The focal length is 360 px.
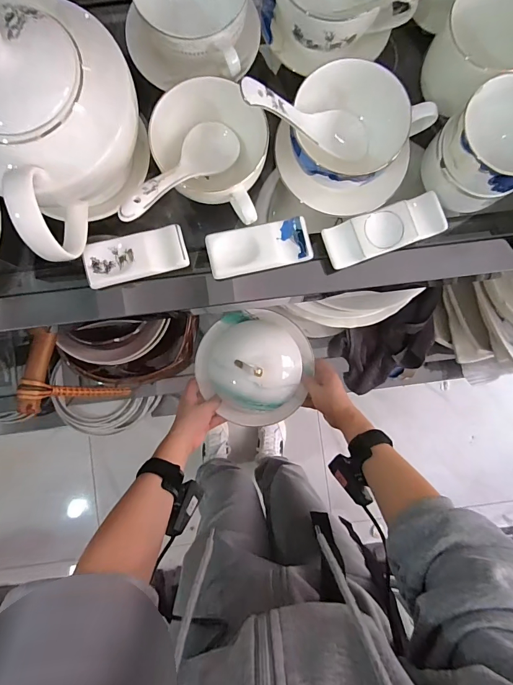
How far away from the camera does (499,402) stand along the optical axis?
120.8 centimetres

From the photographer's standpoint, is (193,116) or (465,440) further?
(465,440)

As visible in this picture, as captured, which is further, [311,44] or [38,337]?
[38,337]

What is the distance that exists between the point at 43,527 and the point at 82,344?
1.388 metres

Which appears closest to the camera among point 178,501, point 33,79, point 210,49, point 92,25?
point 33,79

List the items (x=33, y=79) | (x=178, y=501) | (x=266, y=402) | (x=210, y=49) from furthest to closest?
1. (x=266, y=402)
2. (x=178, y=501)
3. (x=210, y=49)
4. (x=33, y=79)

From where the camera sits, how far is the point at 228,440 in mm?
1186

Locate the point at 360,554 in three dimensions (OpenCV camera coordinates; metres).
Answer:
(0.167, 0.341, 0.574)

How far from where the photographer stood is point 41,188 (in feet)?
0.738

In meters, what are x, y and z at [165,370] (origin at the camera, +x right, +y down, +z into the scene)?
(-0.156, 0.048, 0.615)

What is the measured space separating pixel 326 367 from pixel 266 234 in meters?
0.322

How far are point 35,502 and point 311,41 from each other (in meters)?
1.797

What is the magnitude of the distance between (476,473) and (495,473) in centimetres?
6.2

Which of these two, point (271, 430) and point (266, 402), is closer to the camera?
point (266, 402)

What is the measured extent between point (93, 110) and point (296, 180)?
0.522ft

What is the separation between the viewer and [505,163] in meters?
0.286

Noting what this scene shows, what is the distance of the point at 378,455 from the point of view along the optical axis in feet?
1.486

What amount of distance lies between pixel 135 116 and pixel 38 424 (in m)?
1.178

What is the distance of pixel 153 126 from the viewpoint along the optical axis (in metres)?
0.267

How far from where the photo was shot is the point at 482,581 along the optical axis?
269 mm

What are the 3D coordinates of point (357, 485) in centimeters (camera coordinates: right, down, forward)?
(13.6, 19.2, 48.1)

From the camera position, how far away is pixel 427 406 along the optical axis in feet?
4.130

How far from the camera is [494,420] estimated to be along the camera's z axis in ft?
4.022
